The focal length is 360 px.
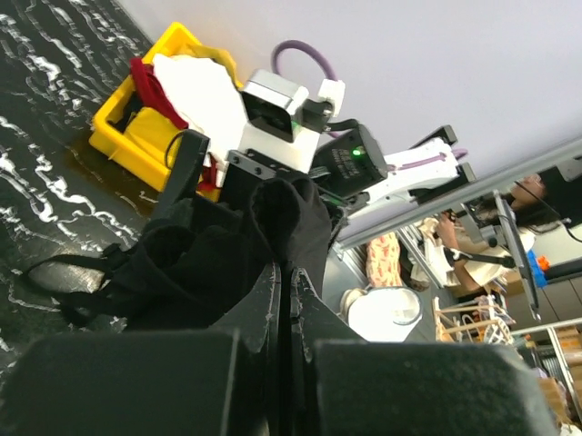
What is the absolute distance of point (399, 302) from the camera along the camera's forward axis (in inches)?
36.58

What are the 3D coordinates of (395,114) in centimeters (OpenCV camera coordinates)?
(22.4, -23.3, 77.1)

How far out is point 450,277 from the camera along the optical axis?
1.57m

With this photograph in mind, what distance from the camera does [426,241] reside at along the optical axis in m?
1.55

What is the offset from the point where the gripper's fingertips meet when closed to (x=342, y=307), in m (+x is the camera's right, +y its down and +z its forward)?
(0.123, 0.189, 0.709)

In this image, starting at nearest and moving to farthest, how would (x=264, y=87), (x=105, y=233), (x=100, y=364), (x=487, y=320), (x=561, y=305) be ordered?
1. (x=100, y=364)
2. (x=264, y=87)
3. (x=105, y=233)
4. (x=487, y=320)
5. (x=561, y=305)

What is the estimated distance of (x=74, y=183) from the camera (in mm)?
488

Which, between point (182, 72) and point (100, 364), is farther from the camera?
point (182, 72)

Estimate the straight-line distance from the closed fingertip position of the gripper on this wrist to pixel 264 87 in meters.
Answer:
0.14

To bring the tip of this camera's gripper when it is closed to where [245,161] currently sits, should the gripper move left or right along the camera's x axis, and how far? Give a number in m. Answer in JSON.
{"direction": "left", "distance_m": 0.033}

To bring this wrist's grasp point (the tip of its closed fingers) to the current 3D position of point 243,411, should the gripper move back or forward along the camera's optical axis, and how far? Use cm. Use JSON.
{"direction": "back", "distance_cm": 10.0}

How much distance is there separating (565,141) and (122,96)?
83.7cm

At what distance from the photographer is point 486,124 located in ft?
2.42

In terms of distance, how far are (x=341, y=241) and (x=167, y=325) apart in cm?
84.1

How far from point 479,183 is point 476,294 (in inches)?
154.12

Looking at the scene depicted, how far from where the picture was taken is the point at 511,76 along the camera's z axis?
2.210 ft

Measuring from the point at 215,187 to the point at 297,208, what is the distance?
1.660 ft

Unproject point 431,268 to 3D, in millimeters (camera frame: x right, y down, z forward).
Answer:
(581, 197, 1475)

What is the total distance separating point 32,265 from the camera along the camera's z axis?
0.41 m

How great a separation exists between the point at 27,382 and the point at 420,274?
5.413ft

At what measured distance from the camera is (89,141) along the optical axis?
1.739 feet

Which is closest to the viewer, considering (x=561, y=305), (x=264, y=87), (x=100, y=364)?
(x=100, y=364)

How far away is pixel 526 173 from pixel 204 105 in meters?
0.67

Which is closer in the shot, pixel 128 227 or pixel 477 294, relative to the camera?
pixel 128 227

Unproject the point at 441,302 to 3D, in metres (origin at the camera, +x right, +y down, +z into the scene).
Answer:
(1.683, 0.912, 3.981)

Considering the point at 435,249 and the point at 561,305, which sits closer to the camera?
the point at 435,249

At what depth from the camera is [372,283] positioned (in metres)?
1.01
